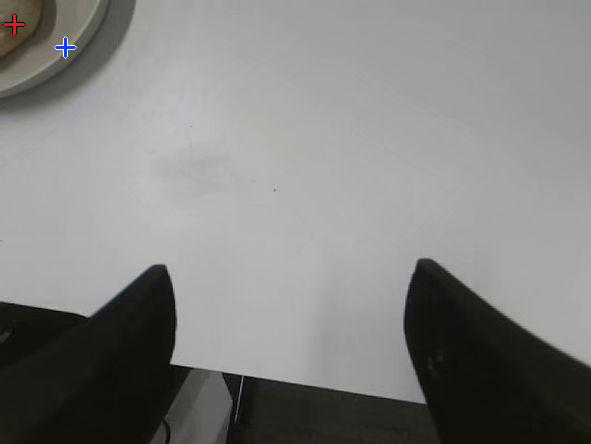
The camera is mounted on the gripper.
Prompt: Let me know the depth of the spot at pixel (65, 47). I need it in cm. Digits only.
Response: 30.2

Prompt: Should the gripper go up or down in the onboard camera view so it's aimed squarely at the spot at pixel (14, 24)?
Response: up

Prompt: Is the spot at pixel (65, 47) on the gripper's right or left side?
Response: left

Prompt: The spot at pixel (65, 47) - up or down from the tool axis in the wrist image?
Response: up

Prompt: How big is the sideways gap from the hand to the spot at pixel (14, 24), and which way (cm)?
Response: left 18.8

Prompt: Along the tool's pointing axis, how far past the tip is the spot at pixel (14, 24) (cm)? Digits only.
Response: 24.4

